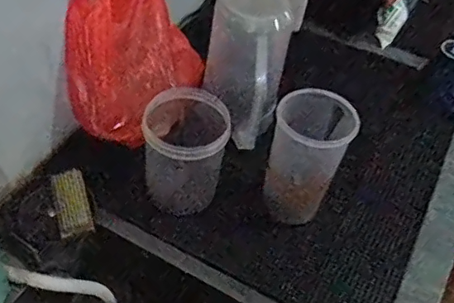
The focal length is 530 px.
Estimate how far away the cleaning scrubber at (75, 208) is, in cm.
74.2
